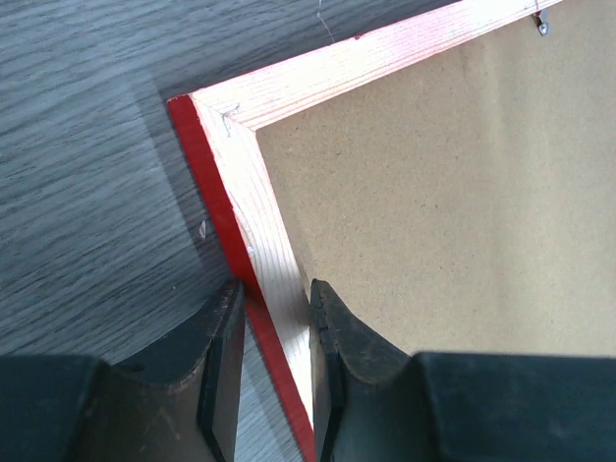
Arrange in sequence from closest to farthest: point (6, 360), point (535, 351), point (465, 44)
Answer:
point (6, 360) → point (465, 44) → point (535, 351)

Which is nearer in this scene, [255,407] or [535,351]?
[255,407]

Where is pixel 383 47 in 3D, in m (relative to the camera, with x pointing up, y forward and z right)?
(0.064, 0.150, 0.026)

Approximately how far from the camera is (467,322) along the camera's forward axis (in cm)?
23.0

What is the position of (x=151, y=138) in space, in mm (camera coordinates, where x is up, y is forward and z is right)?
(28, 123, -46)

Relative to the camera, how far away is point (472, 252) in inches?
8.72

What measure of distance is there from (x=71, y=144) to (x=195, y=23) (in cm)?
5.1

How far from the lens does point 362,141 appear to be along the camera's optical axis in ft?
0.532

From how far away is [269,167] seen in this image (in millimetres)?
140

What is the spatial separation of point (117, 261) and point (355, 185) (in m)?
0.090

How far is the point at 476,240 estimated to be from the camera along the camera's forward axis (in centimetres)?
22.2

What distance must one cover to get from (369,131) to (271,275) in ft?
0.225

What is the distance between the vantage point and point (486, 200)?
8.72 inches

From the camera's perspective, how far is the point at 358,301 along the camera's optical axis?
17.6 cm

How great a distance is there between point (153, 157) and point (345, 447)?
0.098 m

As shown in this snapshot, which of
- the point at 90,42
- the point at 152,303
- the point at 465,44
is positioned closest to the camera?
the point at 90,42

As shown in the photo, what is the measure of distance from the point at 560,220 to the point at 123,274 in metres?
0.264

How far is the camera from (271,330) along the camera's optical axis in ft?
0.479

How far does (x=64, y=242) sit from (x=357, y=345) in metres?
0.084

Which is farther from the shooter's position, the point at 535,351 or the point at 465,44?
the point at 535,351

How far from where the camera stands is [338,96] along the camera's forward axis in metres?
0.152

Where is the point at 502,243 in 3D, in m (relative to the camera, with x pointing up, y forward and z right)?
(-0.007, 0.238, 0.106)

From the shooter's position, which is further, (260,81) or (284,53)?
(284,53)
